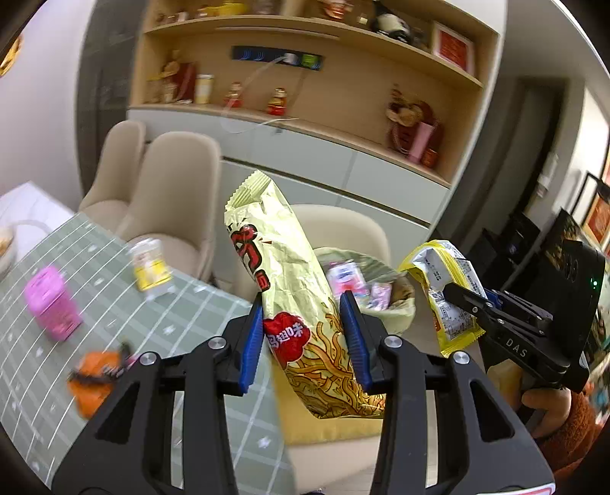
[request] Give the depth of the worktop seen at <114, 305> relative to the camera.
[reply] I'd say 29.1 cm.
[request] Could you estimate how far the lined bin seen at <397, 316> is from the camera?
[reply] Estimated at 35.2 cm.
[request] Report the depth value at the spot at <145, 103>.
[reply] It's about 94.7 cm away.
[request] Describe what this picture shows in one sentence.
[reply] A black gripper with blue pads holds a shiny gold snack bag beside a table with a green checked cover, while another gripper on the right holds a yellow and white packet near a lined basket, with chairs and a shelved cabinet behind.
[request] How much distance separates the camera from the spot at <292, 71>?
[reply] Around 92.7 cm.
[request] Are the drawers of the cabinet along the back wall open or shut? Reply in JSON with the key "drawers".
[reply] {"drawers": "shut"}
